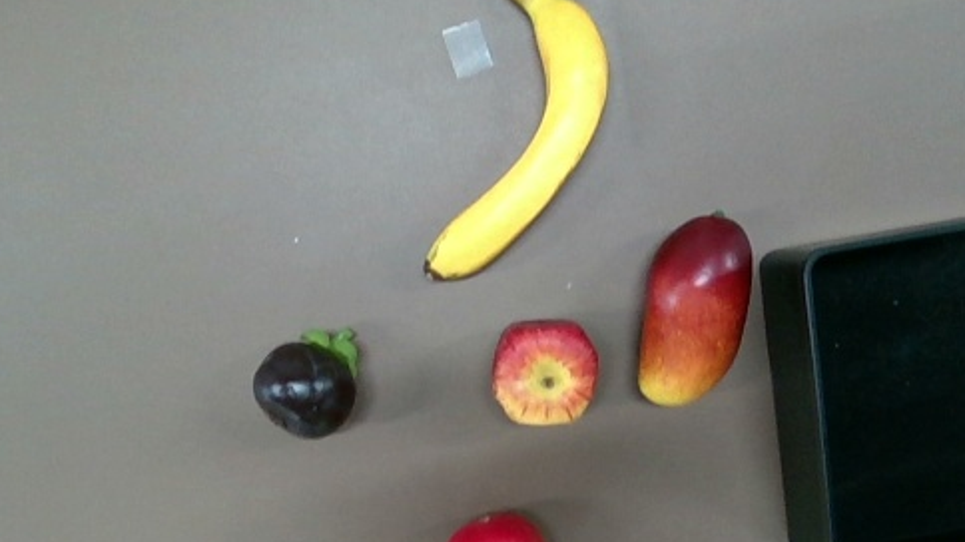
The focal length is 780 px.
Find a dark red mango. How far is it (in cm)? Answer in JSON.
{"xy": [702, 264], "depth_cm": 45.2}
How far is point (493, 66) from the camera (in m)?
0.475
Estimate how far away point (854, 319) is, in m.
0.513
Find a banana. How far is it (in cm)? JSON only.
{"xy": [481, 234], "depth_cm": 46.2}
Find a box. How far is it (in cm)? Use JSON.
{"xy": [960, 363], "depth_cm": 52.2}
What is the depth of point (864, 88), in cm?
48.3
